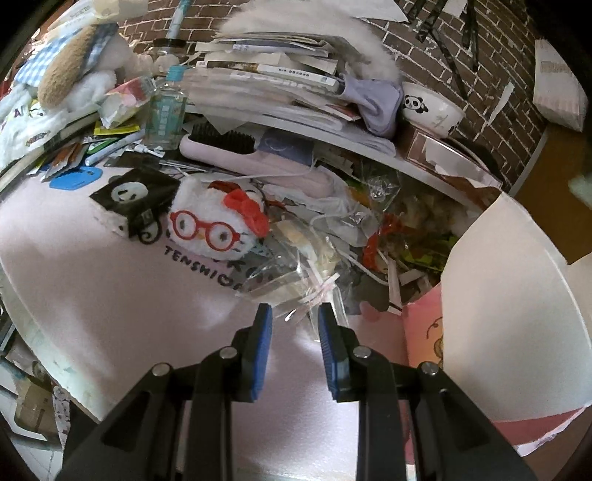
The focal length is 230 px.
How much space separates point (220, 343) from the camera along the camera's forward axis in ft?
0.388

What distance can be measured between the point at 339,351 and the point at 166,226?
0.159 metres

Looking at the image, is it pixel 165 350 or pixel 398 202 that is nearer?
pixel 165 350

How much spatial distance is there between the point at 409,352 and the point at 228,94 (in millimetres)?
360

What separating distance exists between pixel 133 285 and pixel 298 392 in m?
0.122

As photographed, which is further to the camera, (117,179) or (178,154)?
(178,154)

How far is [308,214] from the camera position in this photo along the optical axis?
0.796ft

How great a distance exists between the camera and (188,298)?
130mm

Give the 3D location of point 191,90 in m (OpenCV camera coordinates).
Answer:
(-0.155, -0.239, 0.248)

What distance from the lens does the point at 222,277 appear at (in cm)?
15.1

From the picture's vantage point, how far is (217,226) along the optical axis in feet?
0.452

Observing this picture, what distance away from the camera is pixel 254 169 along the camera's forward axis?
24.0 centimetres

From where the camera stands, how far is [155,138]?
0.747ft

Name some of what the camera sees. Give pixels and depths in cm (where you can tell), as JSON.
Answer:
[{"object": "plush dog", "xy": [70, 67]}, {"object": "panda bowl", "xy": [431, 107], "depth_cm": 22.6}, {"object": "black panda box", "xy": [133, 197], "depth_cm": 14.6}, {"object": "brick wall", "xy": [463, 47]}, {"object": "pink hairbrush", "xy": [243, 156], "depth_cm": 23.4}, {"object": "teal bottle", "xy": [165, 111], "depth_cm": 21.0}]

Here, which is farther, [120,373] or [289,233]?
[289,233]

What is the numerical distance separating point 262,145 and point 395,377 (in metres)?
0.289

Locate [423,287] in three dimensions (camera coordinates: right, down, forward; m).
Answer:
(0.147, 0.043, 0.230)

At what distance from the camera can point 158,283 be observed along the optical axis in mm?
127
